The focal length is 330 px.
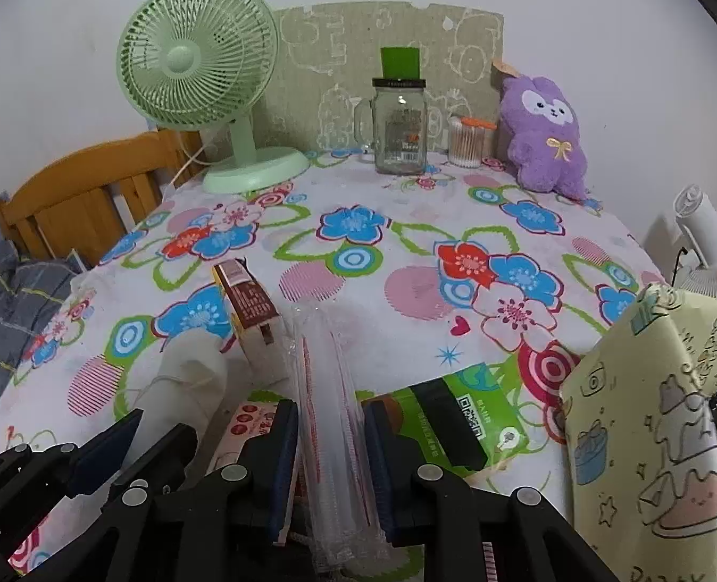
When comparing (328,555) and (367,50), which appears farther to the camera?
(367,50)

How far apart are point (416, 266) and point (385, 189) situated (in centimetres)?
17.0

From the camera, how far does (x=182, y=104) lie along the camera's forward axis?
0.309 meters

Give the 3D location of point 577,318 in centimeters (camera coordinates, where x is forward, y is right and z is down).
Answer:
(21.9, 17.6, 1.6)

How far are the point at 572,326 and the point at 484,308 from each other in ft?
0.248

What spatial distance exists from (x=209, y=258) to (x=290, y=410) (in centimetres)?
24.0

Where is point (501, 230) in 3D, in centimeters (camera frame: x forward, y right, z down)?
(32.0, 15.1, -6.6)

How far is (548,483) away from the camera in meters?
0.129

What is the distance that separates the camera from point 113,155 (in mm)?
522

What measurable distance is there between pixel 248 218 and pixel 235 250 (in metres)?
0.068

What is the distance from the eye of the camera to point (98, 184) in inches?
22.20

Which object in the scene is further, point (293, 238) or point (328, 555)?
point (293, 238)

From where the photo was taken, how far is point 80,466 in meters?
0.075

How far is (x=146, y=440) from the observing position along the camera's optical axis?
10.5 cm

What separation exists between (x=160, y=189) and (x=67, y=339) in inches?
19.94

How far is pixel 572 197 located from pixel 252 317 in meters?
0.475

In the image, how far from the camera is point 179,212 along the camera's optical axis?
0.398 m

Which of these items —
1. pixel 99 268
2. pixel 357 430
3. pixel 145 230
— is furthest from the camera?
pixel 145 230

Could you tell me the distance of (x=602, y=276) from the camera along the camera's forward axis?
26.3 centimetres

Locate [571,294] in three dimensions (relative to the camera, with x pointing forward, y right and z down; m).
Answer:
(0.242, 0.185, -0.003)

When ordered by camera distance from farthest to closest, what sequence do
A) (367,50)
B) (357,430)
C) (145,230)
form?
(367,50)
(145,230)
(357,430)

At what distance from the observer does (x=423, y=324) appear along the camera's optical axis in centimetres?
22.0
